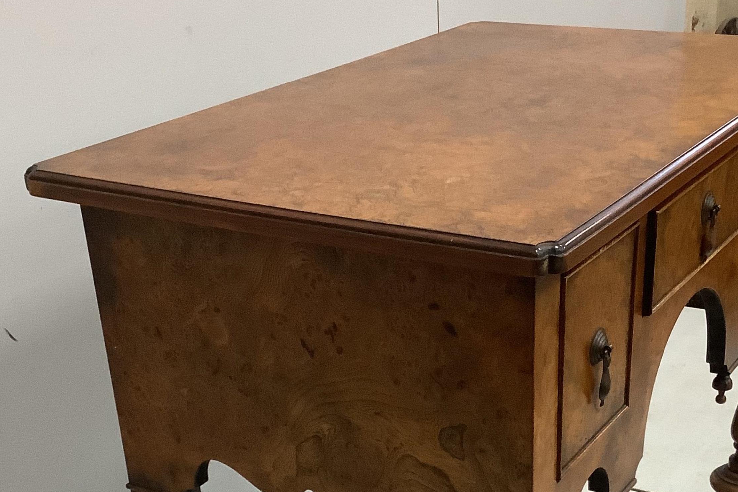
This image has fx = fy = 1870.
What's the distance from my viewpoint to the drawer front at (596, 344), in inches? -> 55.1 in, roughly.
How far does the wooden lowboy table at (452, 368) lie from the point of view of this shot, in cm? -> 135.8 cm.
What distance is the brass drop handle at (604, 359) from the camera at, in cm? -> Approximately 141.6 cm.
